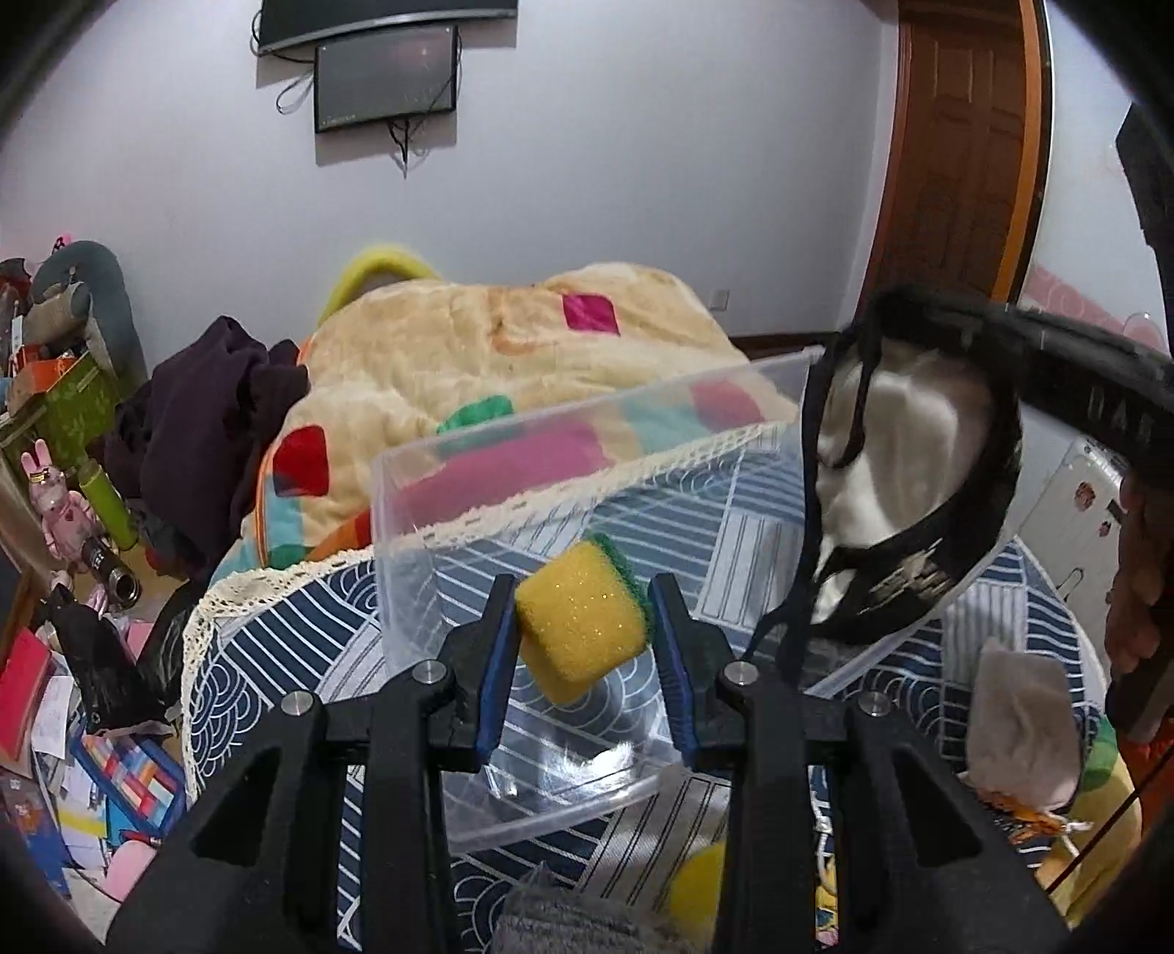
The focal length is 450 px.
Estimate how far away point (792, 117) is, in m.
1.23
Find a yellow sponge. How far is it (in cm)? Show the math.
Location: (580, 610)
Endpoints: (542, 568), (613, 668)
Apparent span = sqrt((613 - 542)**2 + (668 - 568)**2) = 123 px
True span ~ 3.0 cm
Depth = focal length * true span / apparent span = 450 * 3.0 / 123 = 11.0 cm
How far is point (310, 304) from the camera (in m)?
1.13
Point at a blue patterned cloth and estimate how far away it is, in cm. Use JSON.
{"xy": [723, 525], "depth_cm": 24.2}
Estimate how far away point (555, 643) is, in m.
0.10
